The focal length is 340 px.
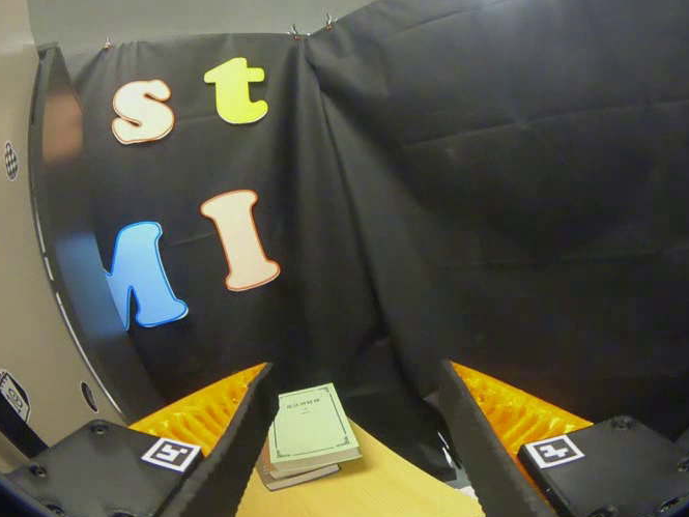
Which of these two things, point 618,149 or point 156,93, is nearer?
point 618,149

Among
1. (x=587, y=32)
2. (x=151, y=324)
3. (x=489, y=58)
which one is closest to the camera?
(x=587, y=32)

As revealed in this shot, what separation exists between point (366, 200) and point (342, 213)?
98 mm

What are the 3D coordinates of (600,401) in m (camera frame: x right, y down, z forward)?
(0.624, 0.426, 0.566)

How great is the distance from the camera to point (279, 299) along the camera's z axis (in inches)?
38.62

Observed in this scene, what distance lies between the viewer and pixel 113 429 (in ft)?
0.240

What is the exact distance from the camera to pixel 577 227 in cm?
57.2

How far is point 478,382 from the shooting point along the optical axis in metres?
0.128

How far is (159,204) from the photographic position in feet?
2.655

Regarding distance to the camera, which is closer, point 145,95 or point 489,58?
point 489,58

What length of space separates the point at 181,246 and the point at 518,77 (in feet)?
3.249

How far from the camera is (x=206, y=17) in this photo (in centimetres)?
88.7

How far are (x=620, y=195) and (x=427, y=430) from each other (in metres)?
1.003

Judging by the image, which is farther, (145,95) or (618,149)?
(145,95)

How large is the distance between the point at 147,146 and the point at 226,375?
793 millimetres

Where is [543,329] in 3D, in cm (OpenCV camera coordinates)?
(46.8, 20.4, 66.9)

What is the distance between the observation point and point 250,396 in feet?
0.404

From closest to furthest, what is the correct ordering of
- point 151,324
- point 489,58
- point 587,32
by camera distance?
point 587,32 → point 489,58 → point 151,324

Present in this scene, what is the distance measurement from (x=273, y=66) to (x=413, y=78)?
567mm

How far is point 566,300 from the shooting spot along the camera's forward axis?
620 millimetres

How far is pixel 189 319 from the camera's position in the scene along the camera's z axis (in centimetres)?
83.8

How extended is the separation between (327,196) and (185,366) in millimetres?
718

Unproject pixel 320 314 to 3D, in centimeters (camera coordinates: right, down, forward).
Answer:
(-7.4, 19.9, 101.4)
